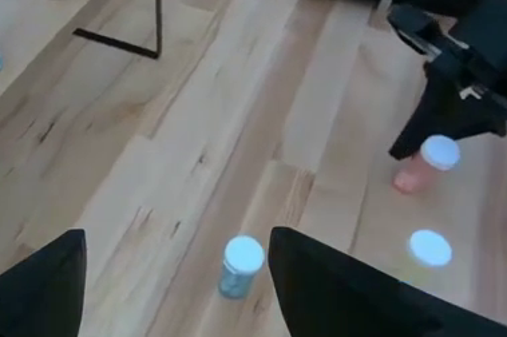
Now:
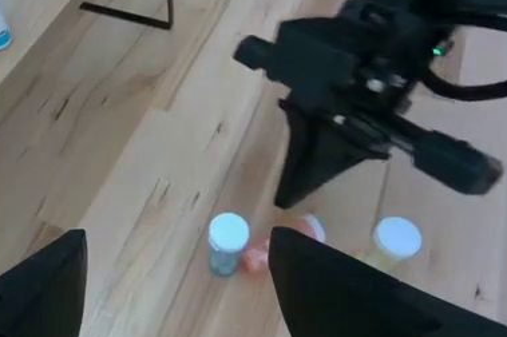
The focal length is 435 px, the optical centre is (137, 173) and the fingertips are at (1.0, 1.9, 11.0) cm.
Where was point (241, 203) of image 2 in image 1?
[220, 235]
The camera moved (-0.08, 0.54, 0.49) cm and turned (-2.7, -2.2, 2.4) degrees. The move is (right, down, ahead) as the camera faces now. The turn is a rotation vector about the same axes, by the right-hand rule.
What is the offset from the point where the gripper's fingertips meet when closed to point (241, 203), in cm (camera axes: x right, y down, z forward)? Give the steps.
In image 1: (220, 235)
Lens distortion: small
Without the rotation = (220, 235) rotated by (2.7, 2.2, -2.4) degrees = (239, 211)
Parallax in y = 211 - 203 = 8 px, too small to triangulate
Depth: about 36.8 cm
Right of the camera = (x - centre x) * depth / focal length = (241 - 137) * 36.8 / 435 = 8.8 cm
Down from the camera = (y - centre y) * depth / focal length = (203 - 173) * 36.8 / 435 = 2.5 cm
From the fingertips = (right, down, depth) - fingertips = (8.8, 2.5, 36.8) - (1.0, 1.9, 11.0) = (7.8, 0.6, 25.8) cm
Would the fingertips close on that exact spot? no
